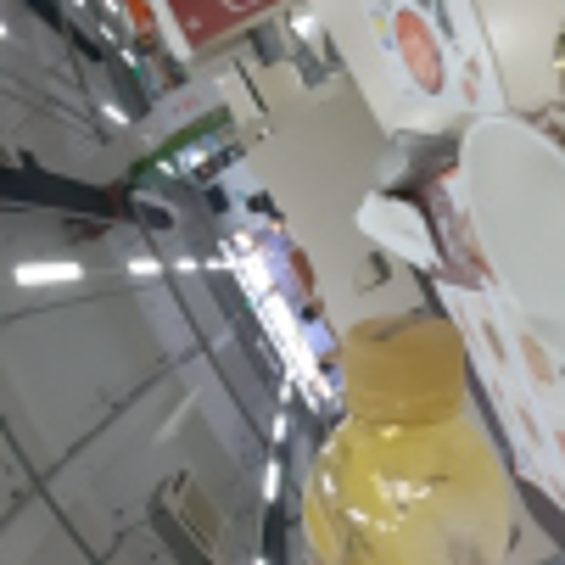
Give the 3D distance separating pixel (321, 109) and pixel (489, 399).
distance from pixel (321, 109) to pixel (489, 399) is roughly 18.8 inches
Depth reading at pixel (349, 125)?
In this image, the depth of pixel (349, 125) is roughly 26.9 inches.
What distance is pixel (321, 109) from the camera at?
The distance from the camera to pixel (321, 109) comes out to 27.6 inches.
